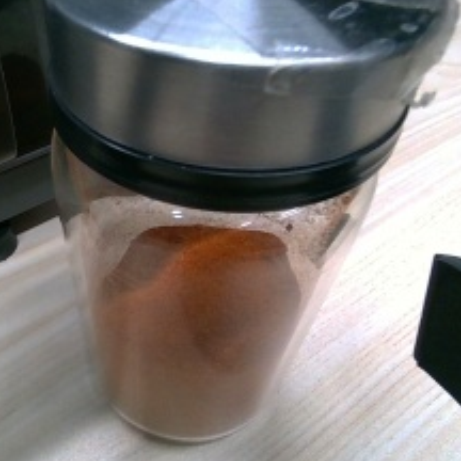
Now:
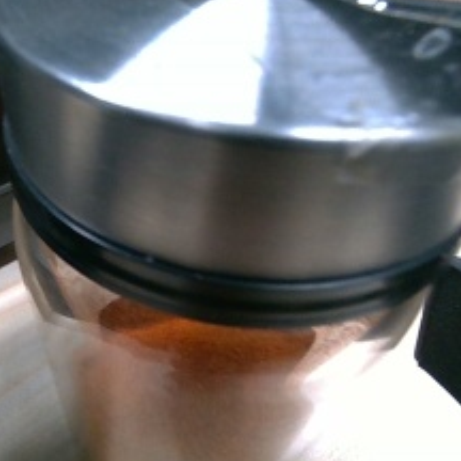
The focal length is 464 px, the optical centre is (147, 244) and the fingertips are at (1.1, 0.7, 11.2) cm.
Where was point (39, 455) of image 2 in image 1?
[60, 384]
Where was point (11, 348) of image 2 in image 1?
[38, 295]
